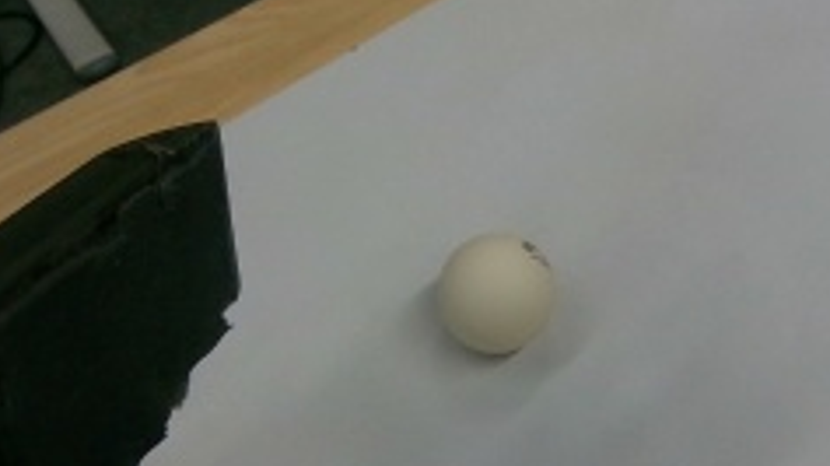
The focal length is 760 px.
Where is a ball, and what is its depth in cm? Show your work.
Location: (495, 296)
Edge pixels: (436, 296), (555, 296)
Size in the image = 555 - 436 = 119 px
True size: about 3.9 cm
Distance from the camera = focal length * true size / size in the image = 760 * 3.9 / 119 = 24.9 cm
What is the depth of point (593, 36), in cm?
37.3
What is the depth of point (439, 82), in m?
0.35
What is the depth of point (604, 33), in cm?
37.5
